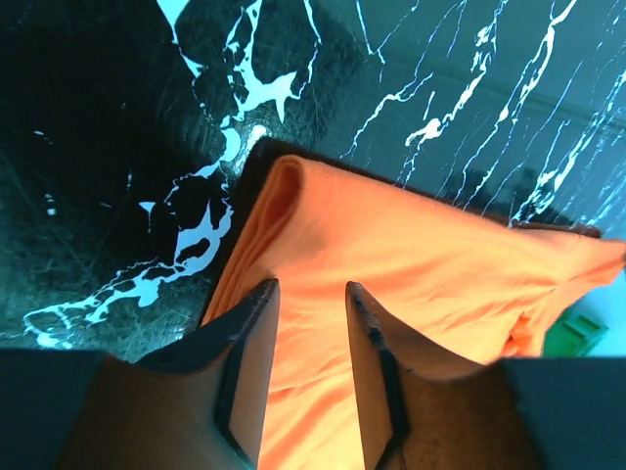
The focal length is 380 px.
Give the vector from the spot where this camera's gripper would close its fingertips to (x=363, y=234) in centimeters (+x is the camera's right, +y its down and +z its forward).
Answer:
(2.3, -2.1, 1.4)

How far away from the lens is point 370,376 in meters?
0.094

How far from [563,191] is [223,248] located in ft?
1.000

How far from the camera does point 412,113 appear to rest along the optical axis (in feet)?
0.487

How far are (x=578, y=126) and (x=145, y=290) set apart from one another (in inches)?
11.32

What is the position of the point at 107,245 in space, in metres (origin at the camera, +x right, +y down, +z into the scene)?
(-0.056, 0.002, 0.103)

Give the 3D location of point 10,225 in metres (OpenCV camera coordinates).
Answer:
(-0.070, -0.003, 0.086)

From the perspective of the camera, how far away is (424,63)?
0.138 m

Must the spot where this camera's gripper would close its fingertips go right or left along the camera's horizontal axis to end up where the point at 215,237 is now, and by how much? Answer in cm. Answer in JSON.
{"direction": "left", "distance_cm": 3.0}

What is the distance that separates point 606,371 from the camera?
34 mm

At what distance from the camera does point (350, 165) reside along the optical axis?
0.144 metres

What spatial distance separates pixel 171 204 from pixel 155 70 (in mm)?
36

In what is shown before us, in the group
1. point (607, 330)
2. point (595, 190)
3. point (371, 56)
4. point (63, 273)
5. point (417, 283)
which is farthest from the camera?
point (607, 330)

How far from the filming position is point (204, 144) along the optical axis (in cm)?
10.4

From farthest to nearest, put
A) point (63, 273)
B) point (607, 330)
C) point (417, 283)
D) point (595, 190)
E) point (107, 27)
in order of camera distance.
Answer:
point (607, 330), point (595, 190), point (417, 283), point (63, 273), point (107, 27)

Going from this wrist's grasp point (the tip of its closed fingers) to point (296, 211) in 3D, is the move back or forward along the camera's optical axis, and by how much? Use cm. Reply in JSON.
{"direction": "back", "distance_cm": 1.9}

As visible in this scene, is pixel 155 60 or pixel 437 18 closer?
pixel 155 60

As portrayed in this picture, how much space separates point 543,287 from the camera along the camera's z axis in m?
0.392

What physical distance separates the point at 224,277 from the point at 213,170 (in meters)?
0.041

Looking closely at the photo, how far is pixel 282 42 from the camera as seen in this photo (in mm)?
102

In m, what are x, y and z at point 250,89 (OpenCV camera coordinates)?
(-0.017, -0.041, 0.104)

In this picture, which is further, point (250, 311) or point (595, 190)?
point (595, 190)

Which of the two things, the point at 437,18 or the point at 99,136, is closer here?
the point at 99,136

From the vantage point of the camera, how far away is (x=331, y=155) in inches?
5.30

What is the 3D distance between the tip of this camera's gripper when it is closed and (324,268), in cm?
1.4

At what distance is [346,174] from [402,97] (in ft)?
0.116

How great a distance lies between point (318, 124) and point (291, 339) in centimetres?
9.7
